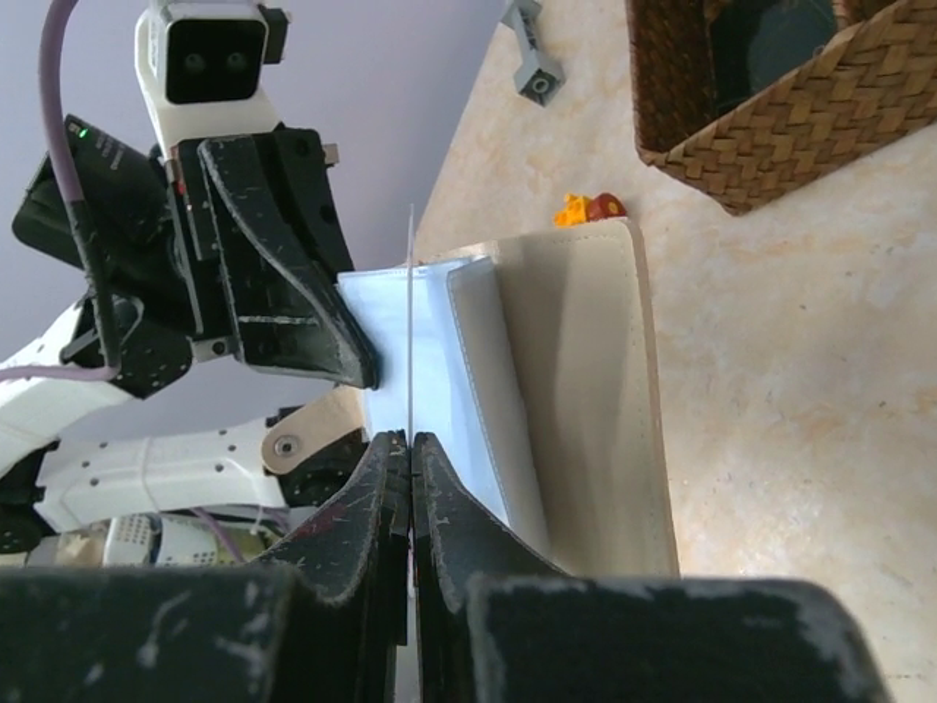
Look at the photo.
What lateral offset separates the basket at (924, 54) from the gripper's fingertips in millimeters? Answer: 208 right
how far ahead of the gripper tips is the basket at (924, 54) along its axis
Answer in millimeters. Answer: 177
